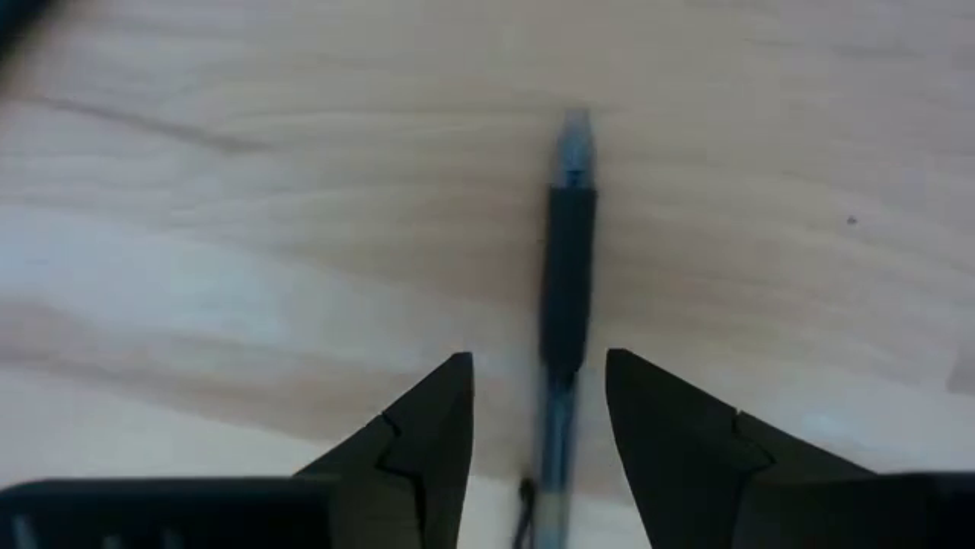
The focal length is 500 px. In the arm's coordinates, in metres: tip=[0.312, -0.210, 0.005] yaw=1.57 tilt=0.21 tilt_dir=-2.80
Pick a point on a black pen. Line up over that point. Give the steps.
Black pen: pixel (565, 290)
Spot straight below the gripper: (536, 352)
Gap right in the picture ≈ 0.006 m
Gap up in the picture ≈ 0.016 m
Picture right, in the arm's axes = (cos(yaw), sin(yaw)) = (cos(1.57), sin(1.57)) = (0.001, 1.000)
Picture up, in the arm's axes = (-sin(yaw), cos(yaw)) = (-1.000, 0.001)
Move = gap right * picture right + gap up * picture up = 0.006 * (0.001, 1.000) + 0.016 * (-1.000, 0.001) = (-0.016, 0.006) m
New position = tip + move = (0.312, -0.210) + (-0.016, 0.006) = (0.296, -0.204) m
Length of the move = sqrt((-0.016)^2 + 0.006^2) = 0.017 m
Lined up to begin with (within 0.02 m)? 0.017 < 0.02, so yes
